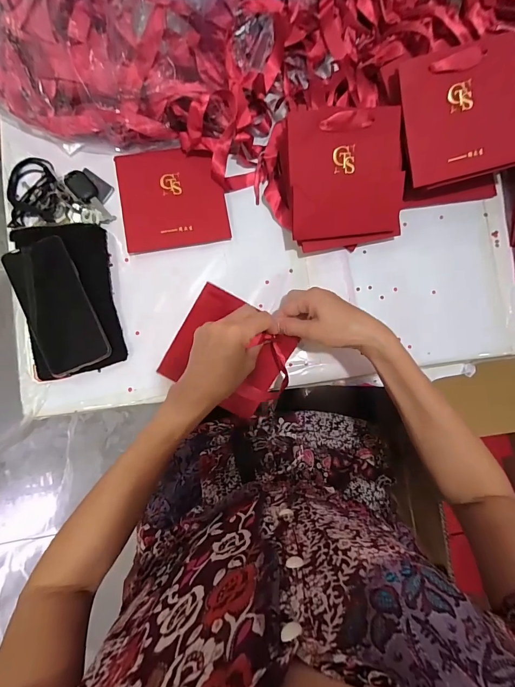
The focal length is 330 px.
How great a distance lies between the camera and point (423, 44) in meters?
0.407

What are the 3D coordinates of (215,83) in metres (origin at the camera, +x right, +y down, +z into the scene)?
(-0.055, -0.342, 0.440)

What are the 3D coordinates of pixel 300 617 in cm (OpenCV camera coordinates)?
(2.6, 16.6, 20.3)

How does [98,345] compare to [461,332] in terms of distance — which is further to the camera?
[461,332]

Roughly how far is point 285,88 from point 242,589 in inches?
22.92

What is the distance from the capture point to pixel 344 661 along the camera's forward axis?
0.179 metres

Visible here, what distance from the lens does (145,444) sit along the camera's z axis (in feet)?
1.111

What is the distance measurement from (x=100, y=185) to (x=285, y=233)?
0.867ft

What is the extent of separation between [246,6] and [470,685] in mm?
669

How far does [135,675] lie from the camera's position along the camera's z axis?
7.65 inches

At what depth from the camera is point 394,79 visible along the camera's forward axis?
0.411m

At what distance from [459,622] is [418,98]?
0.513 meters

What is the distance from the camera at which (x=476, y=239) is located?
48.8cm

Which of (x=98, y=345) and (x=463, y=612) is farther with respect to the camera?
(x=98, y=345)

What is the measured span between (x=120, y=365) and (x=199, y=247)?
0.633 ft

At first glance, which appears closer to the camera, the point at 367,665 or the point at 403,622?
the point at 367,665

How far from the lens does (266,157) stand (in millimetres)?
451

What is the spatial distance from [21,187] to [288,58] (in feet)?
1.383

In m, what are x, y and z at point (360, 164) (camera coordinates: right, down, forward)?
(0.127, -0.222, 0.415)

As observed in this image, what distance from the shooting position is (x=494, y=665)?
0.178 metres

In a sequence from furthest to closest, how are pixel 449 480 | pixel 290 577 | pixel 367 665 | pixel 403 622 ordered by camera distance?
pixel 449 480, pixel 290 577, pixel 403 622, pixel 367 665

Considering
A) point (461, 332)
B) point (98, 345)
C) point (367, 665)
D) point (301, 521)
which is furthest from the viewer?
point (461, 332)

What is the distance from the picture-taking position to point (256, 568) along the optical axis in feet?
0.769
